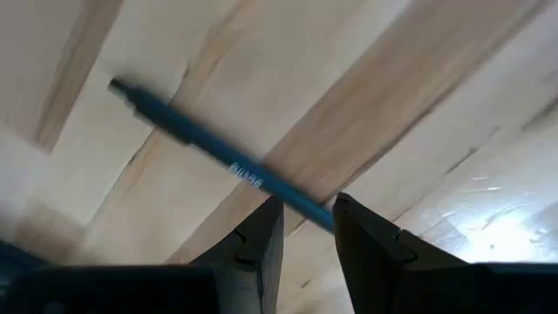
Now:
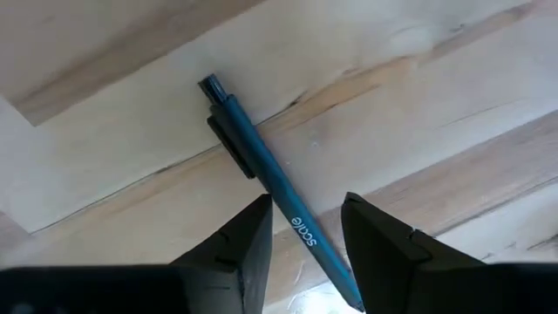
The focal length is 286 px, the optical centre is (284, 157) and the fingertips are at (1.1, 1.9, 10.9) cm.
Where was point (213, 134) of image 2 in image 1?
[147, 120]
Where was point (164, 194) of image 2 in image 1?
[144, 176]
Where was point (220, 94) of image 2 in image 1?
[130, 89]
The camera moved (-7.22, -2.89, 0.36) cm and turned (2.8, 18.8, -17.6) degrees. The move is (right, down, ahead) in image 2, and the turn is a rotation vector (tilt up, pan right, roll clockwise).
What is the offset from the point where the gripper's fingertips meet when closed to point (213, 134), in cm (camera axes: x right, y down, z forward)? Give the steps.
In image 1: (147, 120)
Lens distortion: small
Corrected for the turn = (147, 120) rotated by (-2.8, -18.8, 17.6) degrees = (30, 61)
Disparity in x = 30 − 213 = -183 px
Pixels from centre = 30 − 284 = -254 px
Depth = (focal length × move right − pixels from centre × move ahead) ÷ disparity = (286 × (-7.22) − (-254) × 0.36) ÷ (-183) = (-2064.92 − (-91.44)) ÷ (-183) = -1973.48 ÷ (-183) = 10.8 cm
Right of the camera = (x − centre x) × depth ÷ focal length = (213 − 284) × 10.8 ÷ 286 = -2.7 cm
Down from the camera = (y − centre y) × depth ÷ focal length = (134 − 157) × 10.8 ÷ 286 = -0.9 cm
Offset = (right, down, depth) − fingertips = (-2.7, -0.9, 10.8) − (1.1, 1.9, 10.9) = (-3.8, -2.8, -0.1) cm
Between the fingers? no
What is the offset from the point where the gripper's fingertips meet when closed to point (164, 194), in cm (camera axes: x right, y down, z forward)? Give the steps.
In image 1: (144, 176)
Lens distortion: small
Corrected for the turn = (144, 176) rotated by (-2.8, -18.8, 17.6) degrees = (-1, 125)
Disparity in x = -1 − 164 = -165 px
Pixels from centre = -1 − 284 = -285 px
Depth = (focal length × move right − pixels from centre × move ahead) ÷ disparity = (286 × (-7.22) − (-285) × 0.36) ÷ (-165) = (-2064.92 − (-102.6)) ÷ (-165) = -1962.32 ÷ (-165) = 11.9 cm
Right of the camera = (x − centre x) × depth ÷ focal length = (164 − 284) × 11.9 ÷ 286 = -5.0 cm
Down from the camera = (y − centre y) × depth ÷ focal length = (194 − 157) × 11.9 ÷ 286 = 1.5 cm
Offset = (right, down, depth) − fingertips = (-5.0, 1.5, 11.9) − (1.1, 1.9, 10.9) = (-6.1, -0.4, 1.0) cm
Between the fingers? no
